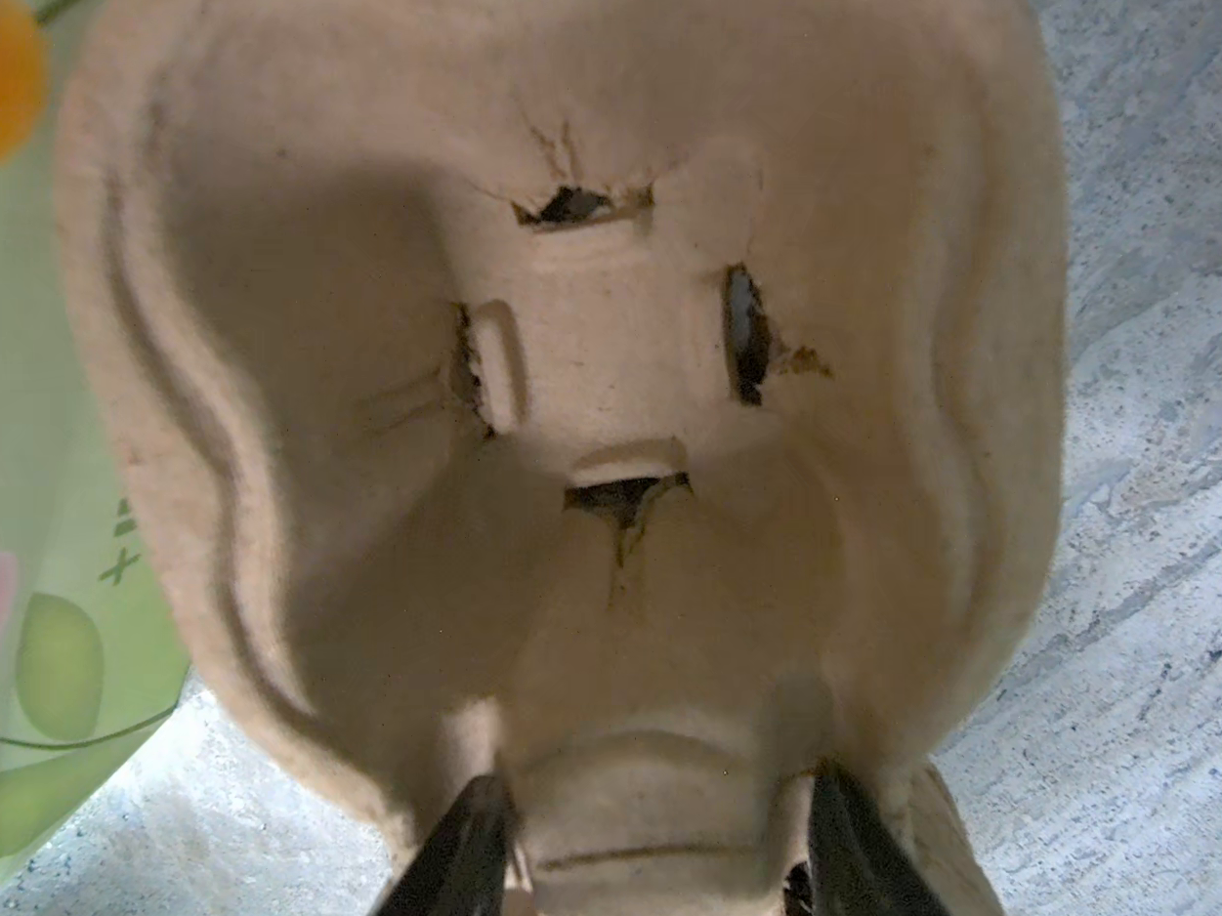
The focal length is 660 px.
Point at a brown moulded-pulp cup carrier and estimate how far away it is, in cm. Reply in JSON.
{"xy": [604, 318], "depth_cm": 10.6}
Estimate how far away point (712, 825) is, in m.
0.082
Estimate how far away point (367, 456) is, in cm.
9.0
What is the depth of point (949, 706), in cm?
7.9
